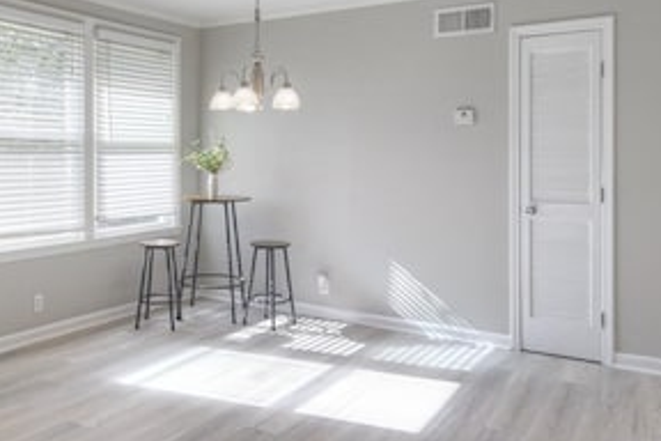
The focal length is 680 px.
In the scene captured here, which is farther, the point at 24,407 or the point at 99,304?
the point at 99,304

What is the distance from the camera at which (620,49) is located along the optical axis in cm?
451

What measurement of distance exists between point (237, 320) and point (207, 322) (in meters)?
0.25

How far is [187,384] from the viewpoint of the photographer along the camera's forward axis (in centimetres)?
396

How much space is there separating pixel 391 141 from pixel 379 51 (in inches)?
27.6

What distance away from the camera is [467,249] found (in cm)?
509

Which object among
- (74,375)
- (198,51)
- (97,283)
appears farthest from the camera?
(198,51)

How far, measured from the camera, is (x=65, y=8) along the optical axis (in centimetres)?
470

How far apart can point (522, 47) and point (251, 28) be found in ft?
7.61

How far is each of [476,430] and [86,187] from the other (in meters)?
3.20

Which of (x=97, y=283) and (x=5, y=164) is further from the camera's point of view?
(x=97, y=283)

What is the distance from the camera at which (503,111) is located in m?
4.87

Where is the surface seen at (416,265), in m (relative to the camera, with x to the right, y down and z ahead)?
(0.61, 0.32, 5.28)

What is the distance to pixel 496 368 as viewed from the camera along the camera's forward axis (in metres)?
4.56

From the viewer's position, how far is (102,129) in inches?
203

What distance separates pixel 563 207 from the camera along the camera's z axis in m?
4.77

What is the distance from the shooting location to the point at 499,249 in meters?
4.98

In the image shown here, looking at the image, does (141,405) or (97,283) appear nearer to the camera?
(141,405)

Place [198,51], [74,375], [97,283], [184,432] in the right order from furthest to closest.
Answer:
[198,51]
[97,283]
[74,375]
[184,432]

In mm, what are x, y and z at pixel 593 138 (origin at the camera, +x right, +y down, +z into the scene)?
(1654, -544, 4630)

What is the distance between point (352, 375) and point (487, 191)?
5.40ft

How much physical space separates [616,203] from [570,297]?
27.0 inches

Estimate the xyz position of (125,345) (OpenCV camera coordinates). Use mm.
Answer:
(-1439, 860, 4651)
